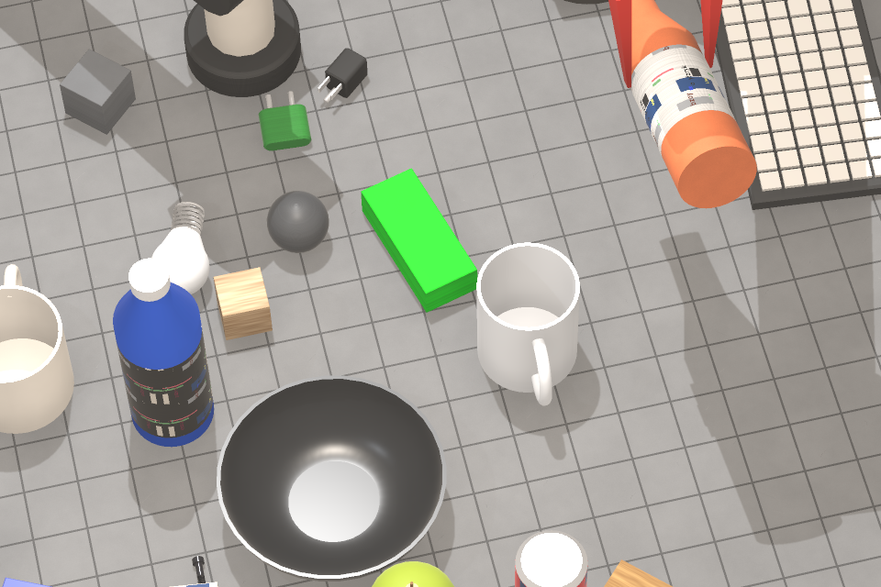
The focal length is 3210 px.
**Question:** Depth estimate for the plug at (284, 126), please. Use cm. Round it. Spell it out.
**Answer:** two hundred sixty-nine centimetres

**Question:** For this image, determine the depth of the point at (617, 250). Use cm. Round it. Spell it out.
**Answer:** two hundred sixty-four centimetres

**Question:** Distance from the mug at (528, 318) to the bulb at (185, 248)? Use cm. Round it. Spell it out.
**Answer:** twenty-eight centimetres

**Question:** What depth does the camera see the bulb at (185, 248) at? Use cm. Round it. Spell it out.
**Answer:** two hundred fifty-nine centimetres

